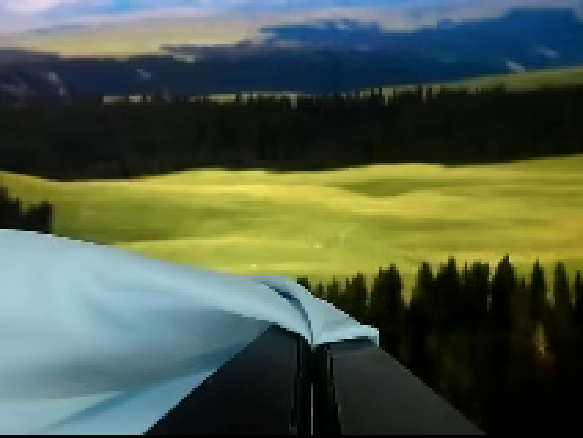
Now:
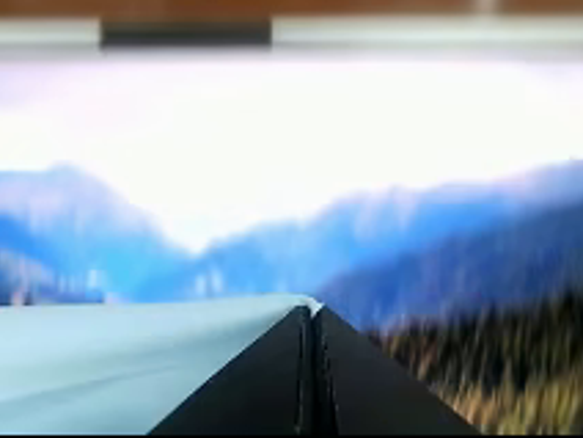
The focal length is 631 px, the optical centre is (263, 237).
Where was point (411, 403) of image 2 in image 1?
on the gripper
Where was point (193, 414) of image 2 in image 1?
on the gripper
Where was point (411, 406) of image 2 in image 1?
on the gripper
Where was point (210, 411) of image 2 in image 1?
on the gripper
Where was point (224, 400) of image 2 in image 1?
on the gripper
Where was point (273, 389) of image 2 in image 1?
on the gripper
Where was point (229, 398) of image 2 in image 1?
on the gripper
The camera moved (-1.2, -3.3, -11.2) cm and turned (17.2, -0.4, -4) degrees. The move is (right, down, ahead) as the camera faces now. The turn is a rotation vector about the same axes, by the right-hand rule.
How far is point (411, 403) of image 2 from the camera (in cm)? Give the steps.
Same point in image 1: it moves with the camera, so can't triangulate
Estimated depth: about 11.5 cm
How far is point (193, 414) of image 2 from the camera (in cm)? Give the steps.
Same point in image 1: it moves with the camera, so can't triangulate
Estimated depth: about 10.8 cm
